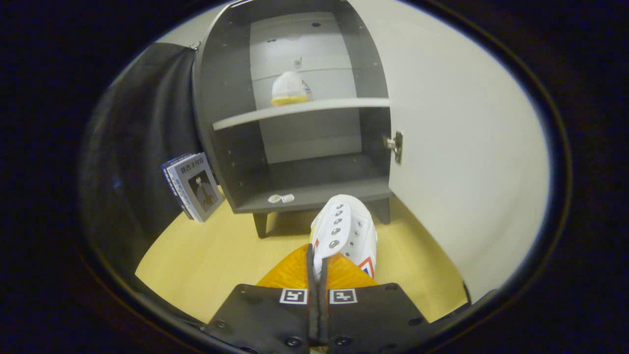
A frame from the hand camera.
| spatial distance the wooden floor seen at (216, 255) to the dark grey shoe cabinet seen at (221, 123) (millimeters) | 377 |
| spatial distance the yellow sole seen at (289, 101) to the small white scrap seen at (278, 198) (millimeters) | 224 |
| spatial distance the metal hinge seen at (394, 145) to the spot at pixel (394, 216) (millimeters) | 241 |
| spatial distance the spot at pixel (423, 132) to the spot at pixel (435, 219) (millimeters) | 138 |
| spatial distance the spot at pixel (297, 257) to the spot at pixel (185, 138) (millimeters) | 984 |
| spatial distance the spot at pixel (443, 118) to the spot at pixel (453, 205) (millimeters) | 118 |
